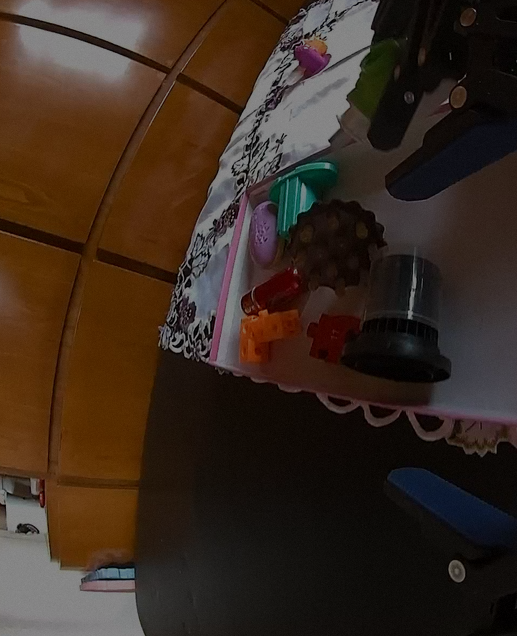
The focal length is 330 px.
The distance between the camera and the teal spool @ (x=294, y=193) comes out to 10.1 inches.
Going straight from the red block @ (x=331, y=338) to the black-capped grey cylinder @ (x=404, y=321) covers 2.9 inches.
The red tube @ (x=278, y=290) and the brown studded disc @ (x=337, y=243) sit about 3.3 inches from each other.
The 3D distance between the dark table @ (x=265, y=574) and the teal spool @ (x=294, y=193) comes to 13.1 inches.
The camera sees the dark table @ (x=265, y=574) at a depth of 9.0 inches.
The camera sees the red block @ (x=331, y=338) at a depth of 8.3 inches.
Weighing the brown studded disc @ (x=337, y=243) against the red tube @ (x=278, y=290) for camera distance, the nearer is the brown studded disc.
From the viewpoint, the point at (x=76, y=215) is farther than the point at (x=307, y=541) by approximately 9.7 inches.
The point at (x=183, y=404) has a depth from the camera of 16.2 inches.
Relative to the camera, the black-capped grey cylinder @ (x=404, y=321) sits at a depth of 5.5 inches.
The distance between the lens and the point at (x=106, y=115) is 17.8 inches.
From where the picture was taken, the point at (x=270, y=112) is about 17.2 inches away.
